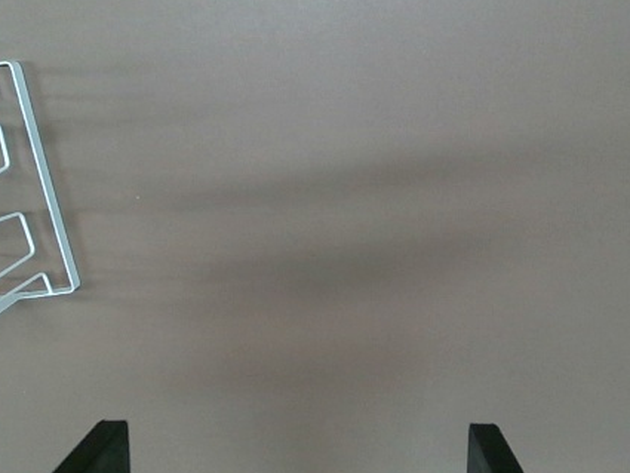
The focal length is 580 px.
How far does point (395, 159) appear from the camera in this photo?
0.528 m

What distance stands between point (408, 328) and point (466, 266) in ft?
0.285

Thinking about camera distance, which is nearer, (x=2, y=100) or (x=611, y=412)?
(x=2, y=100)

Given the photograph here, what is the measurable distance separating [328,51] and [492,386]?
1.235 feet

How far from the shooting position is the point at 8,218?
1.880ft

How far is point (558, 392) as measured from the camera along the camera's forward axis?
1.950ft

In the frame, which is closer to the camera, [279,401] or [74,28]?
[74,28]

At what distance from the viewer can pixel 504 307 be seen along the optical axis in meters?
0.568

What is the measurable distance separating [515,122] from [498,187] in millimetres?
62

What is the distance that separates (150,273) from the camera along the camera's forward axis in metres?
0.583

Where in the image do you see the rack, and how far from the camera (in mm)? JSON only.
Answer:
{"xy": [28, 172], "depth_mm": 557}

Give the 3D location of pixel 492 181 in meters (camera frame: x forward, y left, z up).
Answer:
(0.528, -0.166, 0.051)

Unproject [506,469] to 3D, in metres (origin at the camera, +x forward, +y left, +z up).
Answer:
(0.123, -0.041, -0.050)

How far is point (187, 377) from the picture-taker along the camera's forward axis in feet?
2.031

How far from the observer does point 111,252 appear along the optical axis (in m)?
0.578

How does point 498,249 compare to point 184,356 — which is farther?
point 184,356

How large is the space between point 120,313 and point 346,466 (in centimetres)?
29.5

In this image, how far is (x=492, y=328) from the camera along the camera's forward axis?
57.6 cm
